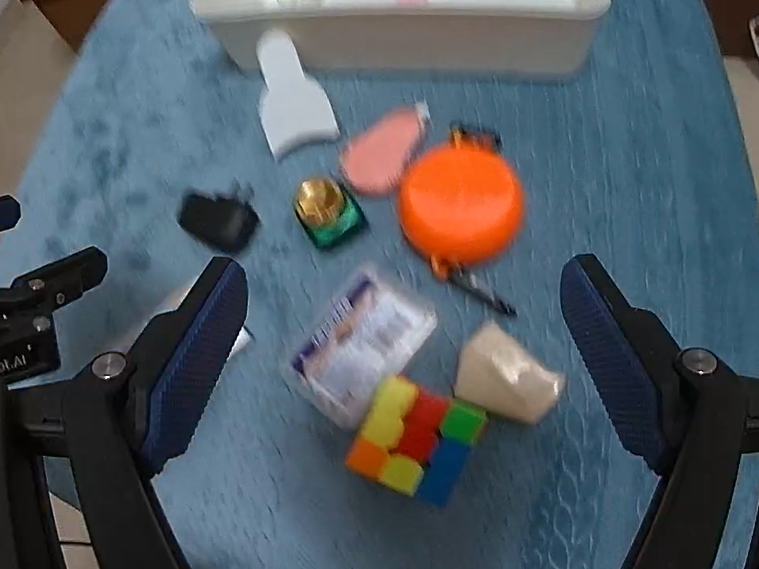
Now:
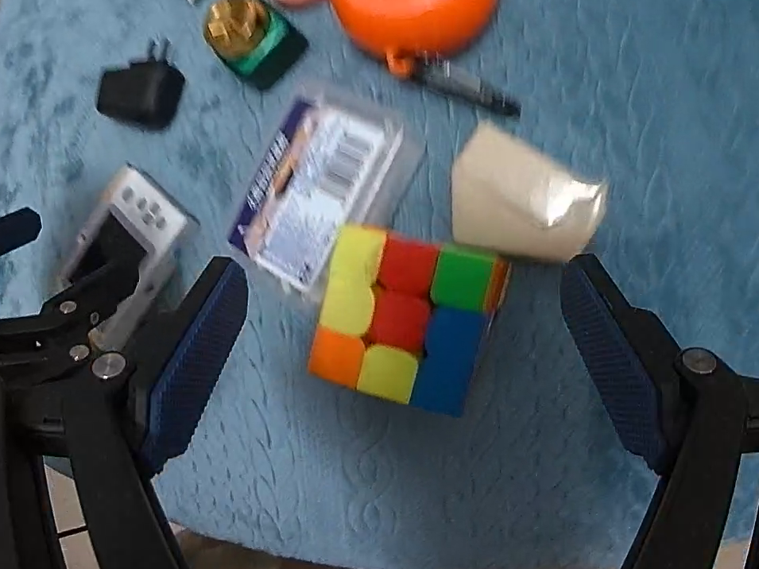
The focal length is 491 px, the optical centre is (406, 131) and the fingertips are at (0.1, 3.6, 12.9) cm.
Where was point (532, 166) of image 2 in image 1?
[517, 355]
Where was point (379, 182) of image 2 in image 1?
[411, 348]
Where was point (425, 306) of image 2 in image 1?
[435, 436]
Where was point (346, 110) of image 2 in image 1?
[395, 292]
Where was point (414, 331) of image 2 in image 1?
[424, 450]
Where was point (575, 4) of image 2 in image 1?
[573, 239]
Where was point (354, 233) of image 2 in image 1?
[392, 380]
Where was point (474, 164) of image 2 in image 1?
[478, 346]
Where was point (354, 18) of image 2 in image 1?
[412, 224]
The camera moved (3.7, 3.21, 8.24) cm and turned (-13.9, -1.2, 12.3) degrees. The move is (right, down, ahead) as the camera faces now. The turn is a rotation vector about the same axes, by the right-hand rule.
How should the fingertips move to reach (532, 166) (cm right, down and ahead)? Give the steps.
Same point in image 1: (517, 355)
Lens distortion: too large to triangulate
Estimated depth ≈ 17.4 cm
Right of the camera = (x − centre x) × depth / focal length = (532 − 406) × 17.4 / 491 = 4.5 cm
Down from the camera = (y − centre y) × depth / focal length = (166 − 131) × 17.4 / 491 = 1.2 cm
From the fingertips = (right, down, depth) − fingertips = (4.5, 1.2, 17.4) − (0.1, 3.6, 12.9) = (4.4, -2.4, 4.5) cm
If I closed now, would that point be between the fingertips? no
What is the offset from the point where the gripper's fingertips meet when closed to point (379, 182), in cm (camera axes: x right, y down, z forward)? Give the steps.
Same point in image 1: (411, 348)
Lens distortion: too large to triangulate
Estimated depth ≈ 18.2 cm
Right of the camera = (x − centre x) × depth / focal length = (379 − 406) × 18.2 / 491 = -1.0 cm
Down from the camera = (y − centre y) × depth / focal length = (182 − 131) × 18.2 / 491 = 1.9 cm
From the fingertips = (right, down, depth) − fingertips = (-1.0, 1.9, 18.2) − (0.1, 3.6, 12.9) = (-1.1, -1.7, 5.3) cm
If I closed now, would that point be between the fingertips? no
